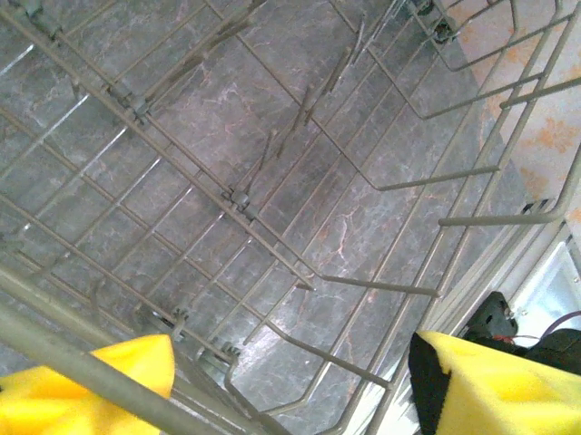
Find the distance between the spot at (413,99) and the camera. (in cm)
44.2
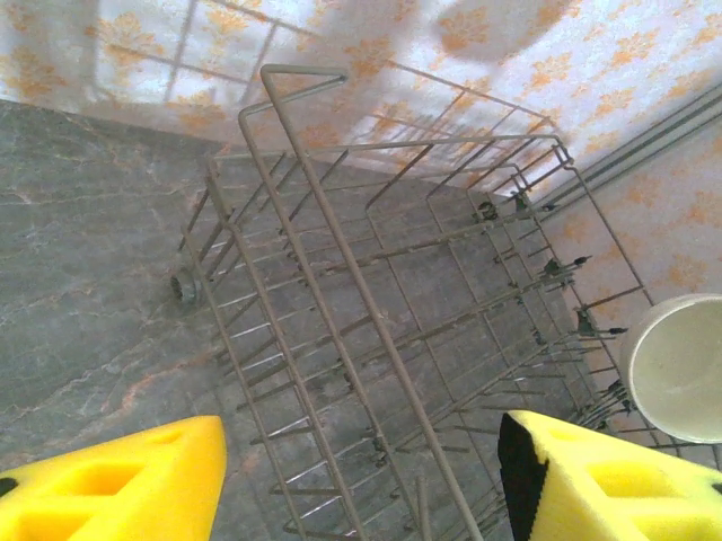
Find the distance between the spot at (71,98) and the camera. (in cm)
41.2
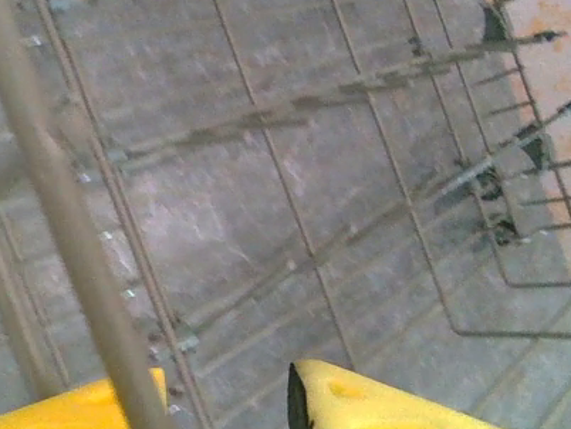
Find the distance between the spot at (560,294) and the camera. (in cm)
62.5
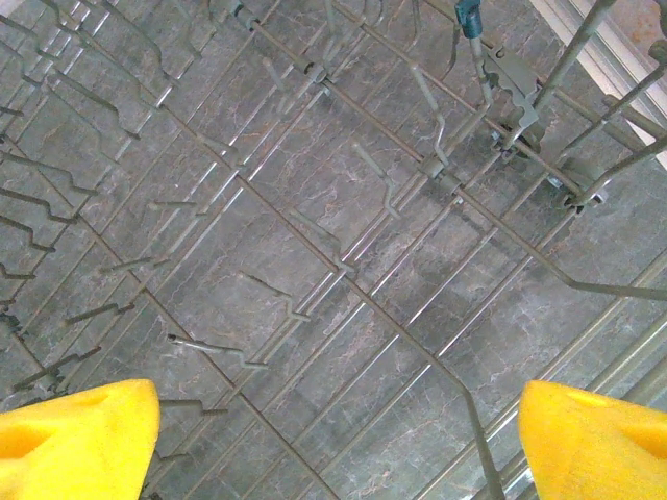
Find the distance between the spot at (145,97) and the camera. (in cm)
35.1
